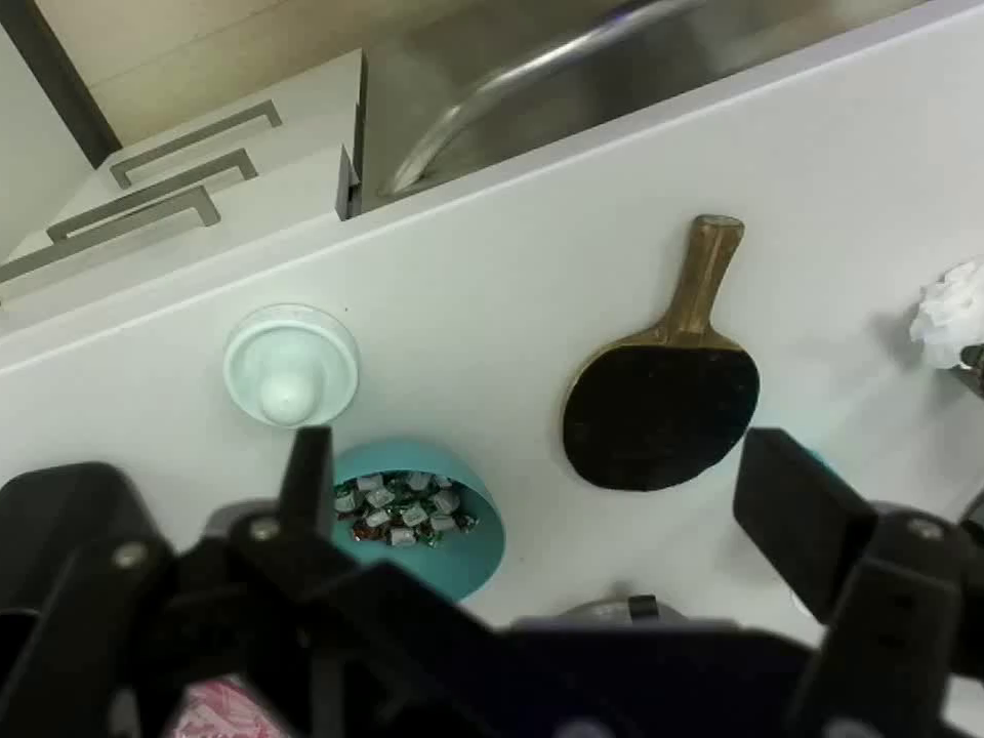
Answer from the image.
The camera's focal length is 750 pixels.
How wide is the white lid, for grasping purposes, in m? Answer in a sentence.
The width of the white lid is 0.10 m.

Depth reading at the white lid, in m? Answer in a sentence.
The distance between the lens and the white lid is 0.53 m.

